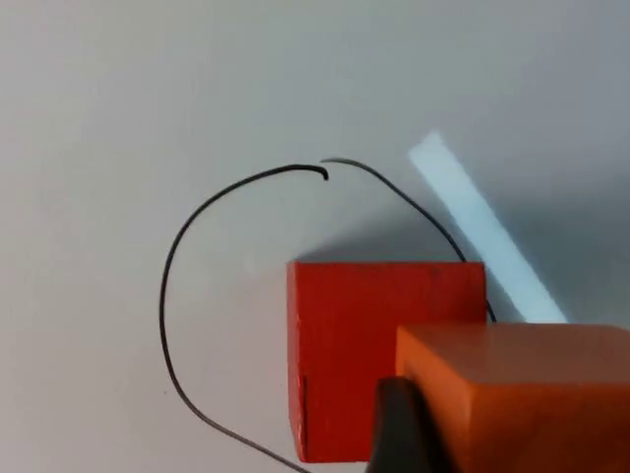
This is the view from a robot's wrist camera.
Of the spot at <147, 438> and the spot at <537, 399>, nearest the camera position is the spot at <537, 399>.
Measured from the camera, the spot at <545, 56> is 221 millimeters away.
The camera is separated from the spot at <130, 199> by 206 millimeters.
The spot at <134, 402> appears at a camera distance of 203 millimeters.
